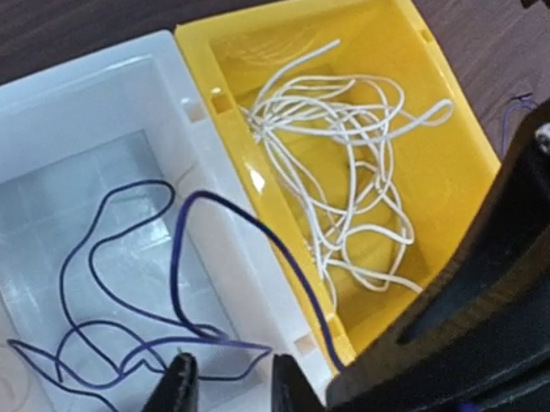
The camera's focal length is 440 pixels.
- To drop the yellow plastic bin at [447, 164] out of the shot soonest, which way should the camera pan, right or left?
= left
- Would nudging the camera leftward bring the yellow plastic bin at [447, 164] closer to the middle of the view?
= no
